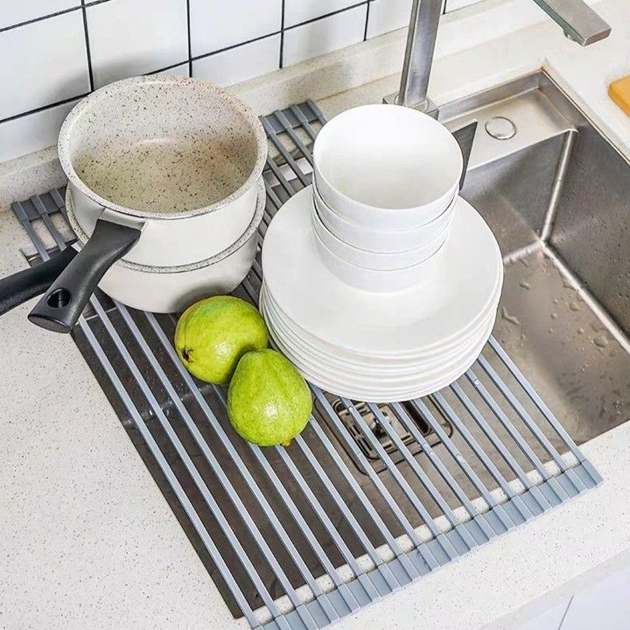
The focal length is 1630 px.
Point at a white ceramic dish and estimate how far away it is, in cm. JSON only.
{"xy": [381, 311], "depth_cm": 136.0}
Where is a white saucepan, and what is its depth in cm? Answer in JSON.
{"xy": [153, 181], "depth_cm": 145.8}
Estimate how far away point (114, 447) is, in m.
1.374
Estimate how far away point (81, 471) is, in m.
1.360
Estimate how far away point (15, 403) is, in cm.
139.1
